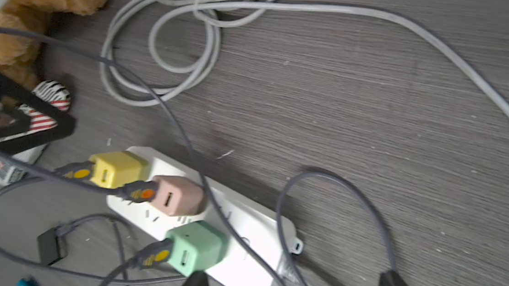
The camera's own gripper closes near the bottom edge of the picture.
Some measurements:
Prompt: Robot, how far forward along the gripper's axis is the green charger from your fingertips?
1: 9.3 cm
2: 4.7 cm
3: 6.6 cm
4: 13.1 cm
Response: 4

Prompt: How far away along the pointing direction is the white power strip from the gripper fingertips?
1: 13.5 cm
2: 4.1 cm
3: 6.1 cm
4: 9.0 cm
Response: 1

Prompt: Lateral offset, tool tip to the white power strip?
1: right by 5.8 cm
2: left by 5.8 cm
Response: 2

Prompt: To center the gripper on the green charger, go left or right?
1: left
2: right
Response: 1

